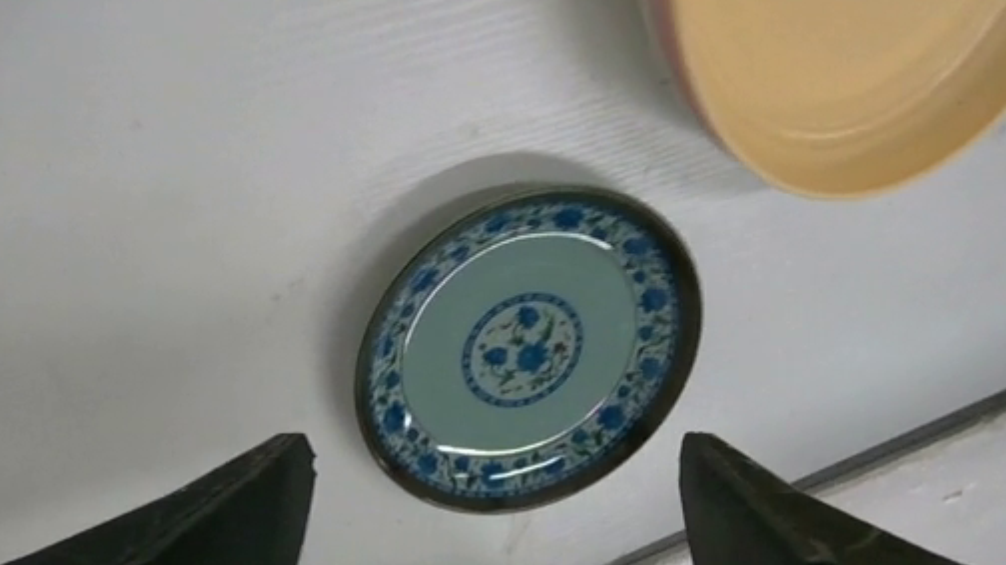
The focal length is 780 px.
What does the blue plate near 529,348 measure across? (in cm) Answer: 14.7 centimetres
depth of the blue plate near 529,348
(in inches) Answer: Looks like 12.8 inches.
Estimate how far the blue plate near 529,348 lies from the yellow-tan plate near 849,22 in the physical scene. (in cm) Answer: It's about 17.0 centimetres.
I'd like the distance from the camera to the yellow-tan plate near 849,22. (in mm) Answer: The camera is 281 millimetres from the yellow-tan plate near 849,22.
